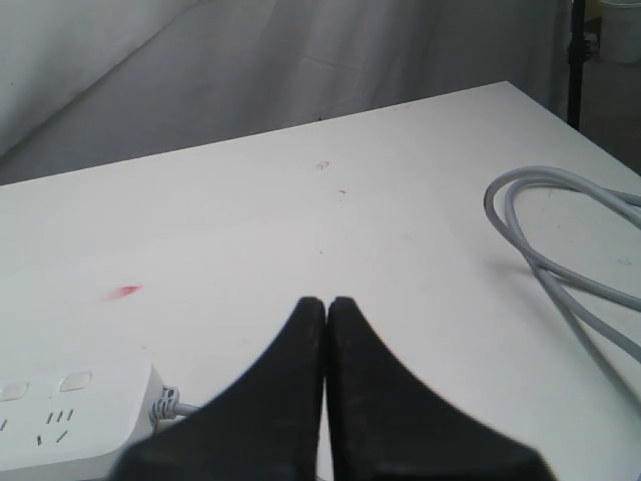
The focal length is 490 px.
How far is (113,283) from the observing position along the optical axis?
449 millimetres

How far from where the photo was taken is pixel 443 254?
40.9cm

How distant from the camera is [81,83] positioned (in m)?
0.861

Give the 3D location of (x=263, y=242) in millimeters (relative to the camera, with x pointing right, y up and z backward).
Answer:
(-52, -19, -463)

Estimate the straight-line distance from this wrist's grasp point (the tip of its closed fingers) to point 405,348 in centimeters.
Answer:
22.9

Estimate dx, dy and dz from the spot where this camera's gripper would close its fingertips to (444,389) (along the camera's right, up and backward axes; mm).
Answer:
(75, -70, -186)

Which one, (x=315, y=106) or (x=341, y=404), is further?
(x=315, y=106)

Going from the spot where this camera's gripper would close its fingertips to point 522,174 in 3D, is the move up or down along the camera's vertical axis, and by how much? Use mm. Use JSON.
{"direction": "up", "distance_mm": 78}

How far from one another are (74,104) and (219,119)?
9.88 inches

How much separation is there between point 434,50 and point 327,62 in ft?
0.674

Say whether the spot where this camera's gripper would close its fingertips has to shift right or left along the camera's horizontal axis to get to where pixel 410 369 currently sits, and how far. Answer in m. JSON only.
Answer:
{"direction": "right", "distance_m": 0.057}

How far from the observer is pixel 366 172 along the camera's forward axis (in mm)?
539

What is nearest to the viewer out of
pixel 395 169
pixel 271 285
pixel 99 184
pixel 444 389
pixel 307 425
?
pixel 307 425

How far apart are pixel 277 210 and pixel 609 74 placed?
92.89 inches

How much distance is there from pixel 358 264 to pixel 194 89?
62.0 centimetres

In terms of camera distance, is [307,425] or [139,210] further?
[139,210]

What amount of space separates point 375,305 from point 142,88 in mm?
694

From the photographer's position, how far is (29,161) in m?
0.922

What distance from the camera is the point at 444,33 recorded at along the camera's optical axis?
0.924 metres

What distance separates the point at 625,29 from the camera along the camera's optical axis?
2288 mm

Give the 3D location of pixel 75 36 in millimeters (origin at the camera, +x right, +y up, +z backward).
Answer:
(-400, 303, -818)

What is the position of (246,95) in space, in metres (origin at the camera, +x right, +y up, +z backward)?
(-0.137, 0.236, -0.929)

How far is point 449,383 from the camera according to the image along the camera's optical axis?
0.309 meters

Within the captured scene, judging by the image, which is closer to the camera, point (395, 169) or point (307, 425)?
point (307, 425)

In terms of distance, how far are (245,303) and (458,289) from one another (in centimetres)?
16.7

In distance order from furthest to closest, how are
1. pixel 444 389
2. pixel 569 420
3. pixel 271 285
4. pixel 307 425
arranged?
pixel 271 285 → pixel 444 389 → pixel 569 420 → pixel 307 425

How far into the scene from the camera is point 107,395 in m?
0.308
